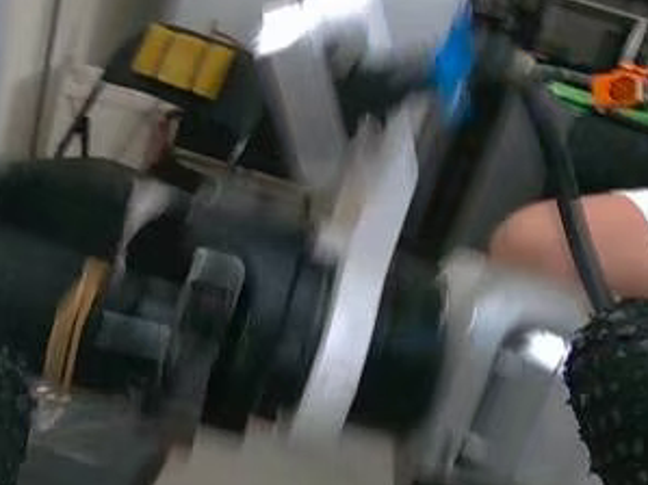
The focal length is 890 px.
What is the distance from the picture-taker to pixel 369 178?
213 mm

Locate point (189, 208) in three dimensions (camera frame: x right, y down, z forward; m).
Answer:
(-0.034, -0.008, 0.219)

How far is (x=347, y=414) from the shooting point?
0.220 m

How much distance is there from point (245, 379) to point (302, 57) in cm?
7.7

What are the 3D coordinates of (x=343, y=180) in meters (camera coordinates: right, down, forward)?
(0.004, -0.015, 0.216)

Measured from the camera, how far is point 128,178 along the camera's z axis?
0.228m

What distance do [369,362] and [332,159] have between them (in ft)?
0.166

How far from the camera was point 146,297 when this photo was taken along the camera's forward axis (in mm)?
205

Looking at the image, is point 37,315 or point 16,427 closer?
point 16,427

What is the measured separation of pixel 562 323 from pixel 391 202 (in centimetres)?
5.6

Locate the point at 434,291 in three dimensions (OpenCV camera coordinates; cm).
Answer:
(2.8, 1.3, 22.8)

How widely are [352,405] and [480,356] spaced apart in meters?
0.034

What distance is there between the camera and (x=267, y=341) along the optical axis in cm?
20.9

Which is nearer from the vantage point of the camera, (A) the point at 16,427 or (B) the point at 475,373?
(A) the point at 16,427

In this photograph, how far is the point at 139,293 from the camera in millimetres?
205

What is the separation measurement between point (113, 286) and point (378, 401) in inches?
2.80

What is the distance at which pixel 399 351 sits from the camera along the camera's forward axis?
21.8cm

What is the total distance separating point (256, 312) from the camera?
8.20 inches

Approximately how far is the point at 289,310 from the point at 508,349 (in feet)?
0.182

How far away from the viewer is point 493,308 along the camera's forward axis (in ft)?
0.732
